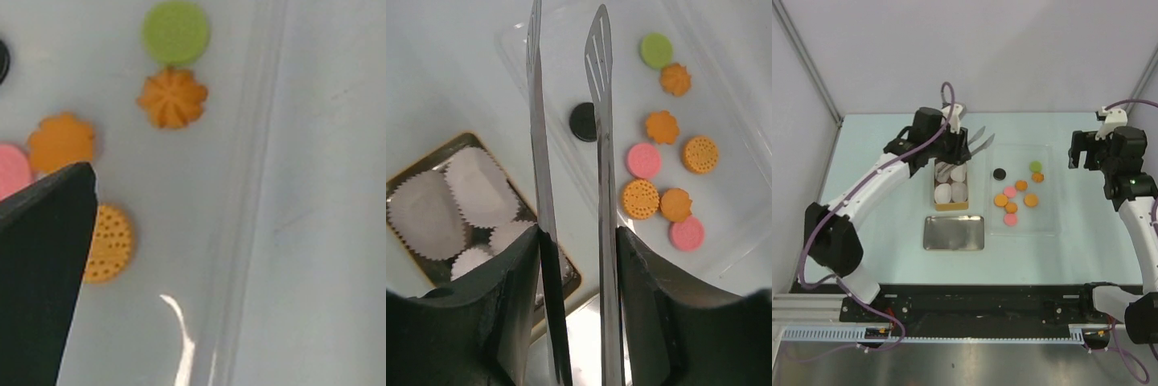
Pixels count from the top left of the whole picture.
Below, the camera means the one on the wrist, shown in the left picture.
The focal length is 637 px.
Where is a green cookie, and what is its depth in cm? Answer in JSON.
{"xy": [174, 31], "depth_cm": 42.3}
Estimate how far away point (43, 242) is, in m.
0.118
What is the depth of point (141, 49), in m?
0.428
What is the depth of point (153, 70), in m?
0.424
